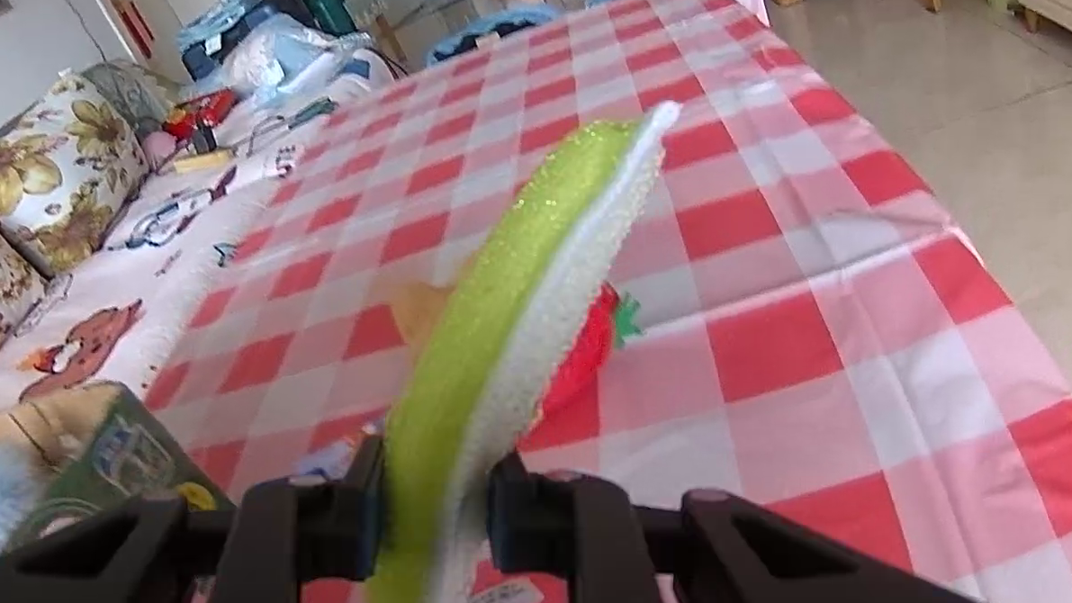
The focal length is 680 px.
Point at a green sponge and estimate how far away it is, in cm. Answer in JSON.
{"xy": [515, 312], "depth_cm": 10.7}
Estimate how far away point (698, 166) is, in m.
0.418
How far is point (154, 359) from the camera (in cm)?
79.2
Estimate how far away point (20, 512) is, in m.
0.289
